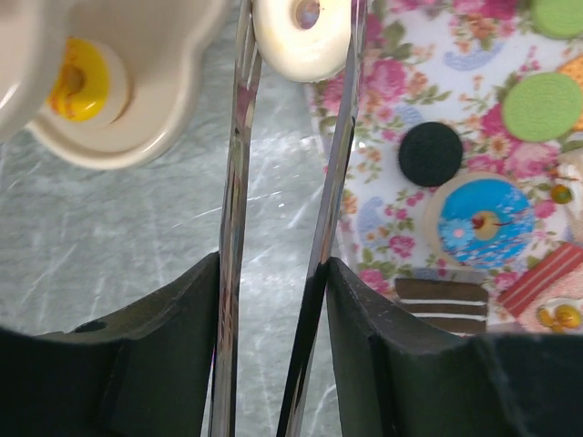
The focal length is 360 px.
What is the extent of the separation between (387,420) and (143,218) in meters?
0.294

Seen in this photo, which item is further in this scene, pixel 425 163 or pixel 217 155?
pixel 217 155

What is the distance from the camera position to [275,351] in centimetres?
31.5

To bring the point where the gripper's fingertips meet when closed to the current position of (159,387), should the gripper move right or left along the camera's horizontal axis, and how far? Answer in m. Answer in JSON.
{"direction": "left", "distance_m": 0.022}

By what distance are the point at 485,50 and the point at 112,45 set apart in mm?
283

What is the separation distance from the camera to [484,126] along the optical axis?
254mm

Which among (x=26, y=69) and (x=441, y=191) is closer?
(x=26, y=69)

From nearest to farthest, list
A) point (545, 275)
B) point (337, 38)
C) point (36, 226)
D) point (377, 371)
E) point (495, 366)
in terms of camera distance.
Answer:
point (495, 366), point (377, 371), point (337, 38), point (545, 275), point (36, 226)

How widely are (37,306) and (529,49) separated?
1.556ft

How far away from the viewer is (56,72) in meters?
0.173

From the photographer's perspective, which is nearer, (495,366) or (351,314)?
(495,366)

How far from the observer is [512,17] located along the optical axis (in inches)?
9.49

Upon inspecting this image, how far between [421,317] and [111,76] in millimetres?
294

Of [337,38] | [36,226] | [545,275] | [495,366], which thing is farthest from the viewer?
[36,226]

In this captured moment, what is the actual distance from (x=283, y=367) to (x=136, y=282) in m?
0.155

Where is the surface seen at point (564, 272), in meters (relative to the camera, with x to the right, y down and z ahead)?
(0.183, 0.035, 0.236)

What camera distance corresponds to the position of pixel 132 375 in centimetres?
6.2

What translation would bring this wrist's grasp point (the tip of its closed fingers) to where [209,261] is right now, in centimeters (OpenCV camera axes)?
(-2.4, -0.3, -1.8)

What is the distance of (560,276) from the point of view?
0.236m

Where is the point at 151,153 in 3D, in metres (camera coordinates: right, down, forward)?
(-0.113, -0.055, 0.290)

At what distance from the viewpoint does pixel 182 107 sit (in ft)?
0.913

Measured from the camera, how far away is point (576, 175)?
0.230 meters

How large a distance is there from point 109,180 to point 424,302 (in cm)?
28.0

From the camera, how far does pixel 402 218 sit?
27.5 centimetres

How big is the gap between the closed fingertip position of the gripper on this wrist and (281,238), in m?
0.148

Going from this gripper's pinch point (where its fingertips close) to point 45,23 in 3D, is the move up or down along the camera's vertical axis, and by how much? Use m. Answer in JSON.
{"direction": "up", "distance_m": 0.107}

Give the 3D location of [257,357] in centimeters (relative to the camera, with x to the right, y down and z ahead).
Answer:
(-3.0, 12.3, 31.9)
